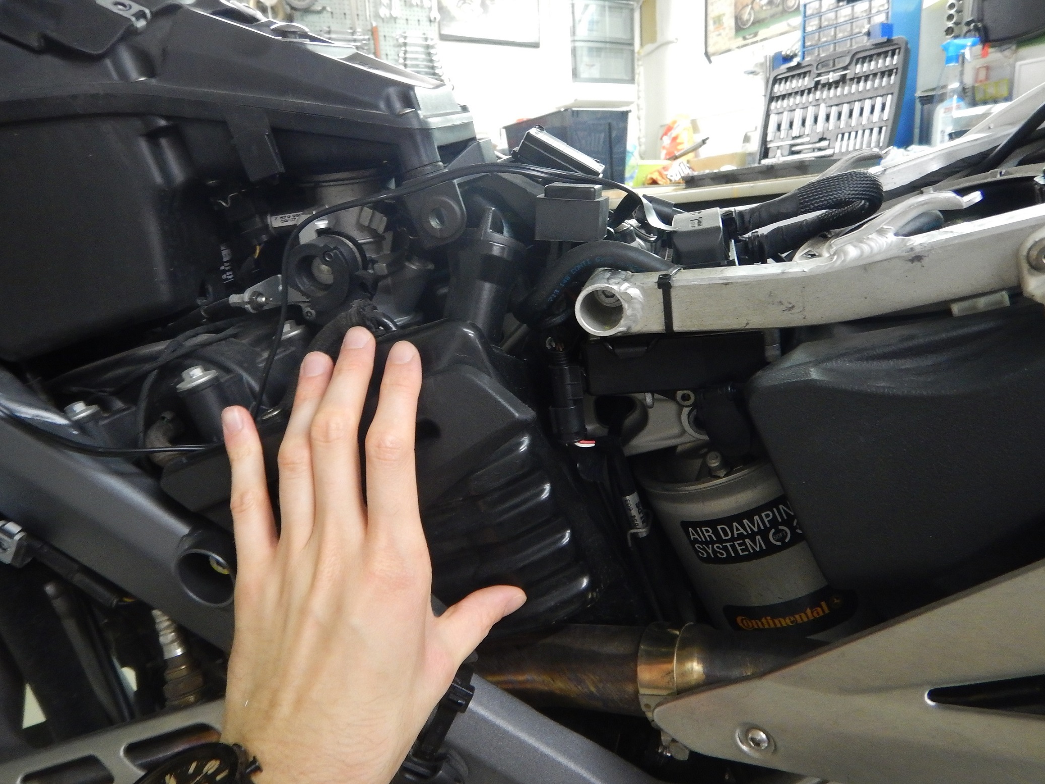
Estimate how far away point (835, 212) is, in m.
0.43
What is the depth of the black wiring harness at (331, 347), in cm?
43.0
